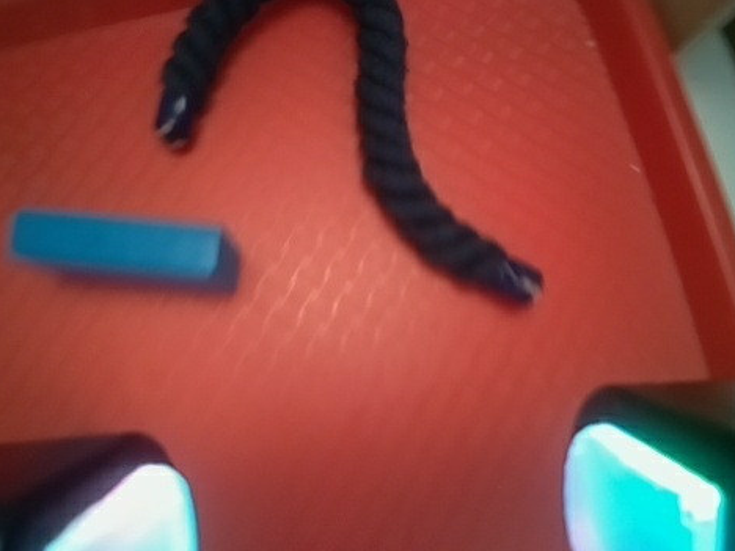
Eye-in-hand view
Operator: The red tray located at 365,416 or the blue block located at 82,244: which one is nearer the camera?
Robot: The blue block, I think.
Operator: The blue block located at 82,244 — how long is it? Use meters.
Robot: Looks like 0.062 m.
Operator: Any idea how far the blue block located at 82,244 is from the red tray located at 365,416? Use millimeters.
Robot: approx 97 mm
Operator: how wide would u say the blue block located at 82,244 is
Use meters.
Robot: About 0.016 m, judging by the image.
